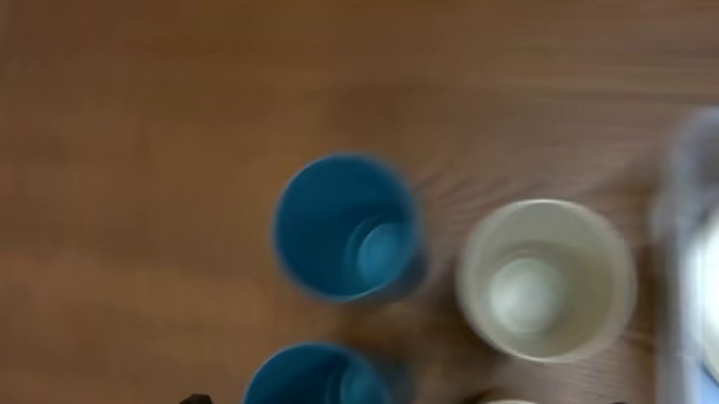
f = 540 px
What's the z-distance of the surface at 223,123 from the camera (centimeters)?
56.2
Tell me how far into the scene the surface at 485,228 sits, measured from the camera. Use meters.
0.312
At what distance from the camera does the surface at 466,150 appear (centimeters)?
49.2
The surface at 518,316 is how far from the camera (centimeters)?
44.6
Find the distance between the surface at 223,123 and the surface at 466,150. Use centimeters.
24.5
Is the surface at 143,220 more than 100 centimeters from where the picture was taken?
Nope.
